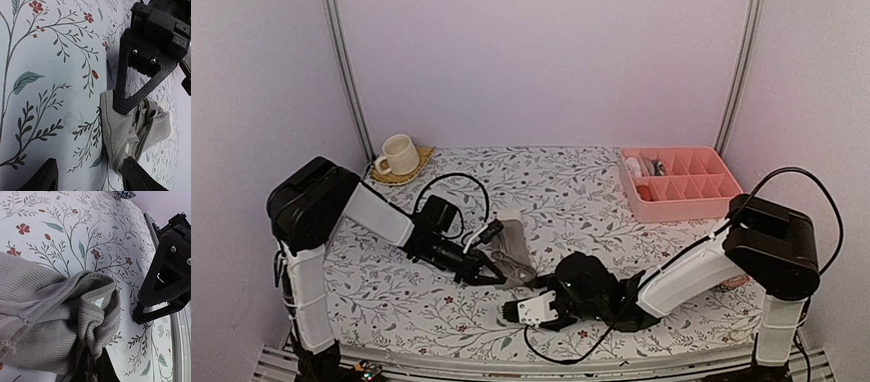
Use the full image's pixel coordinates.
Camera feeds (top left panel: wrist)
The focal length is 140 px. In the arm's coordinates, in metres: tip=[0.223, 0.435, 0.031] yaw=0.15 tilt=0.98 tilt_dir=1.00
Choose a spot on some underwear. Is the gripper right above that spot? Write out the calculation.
Underwear: pixel (117, 127)
Spot straight below the gripper: (71, 159)
Gap right in the picture ≈ 0.043 m
Gap up in the picture ≈ 0.027 m
Picture right, in the arm's axes = (cos(yaw), sin(yaw)) = (cos(0.15), sin(0.15)) = (0.989, 0.149)
Picture up, in the arm's axes = (-sin(yaw), cos(yaw)) = (-0.149, 0.989)
Move = gap right · picture right + gap up · picture up = 0.043 · (0.989, 0.149) + 0.027 · (-0.149, 0.989) = (0.039, 0.033) m
Goal = tip + move = (0.223, 0.435) + (0.039, 0.033) = (0.262, 0.468) m
Distance to move = √(0.039² + 0.033²) = 0.051 m
Lined up (within 0.02 m)? 0.051 ≥ 0.02, so no
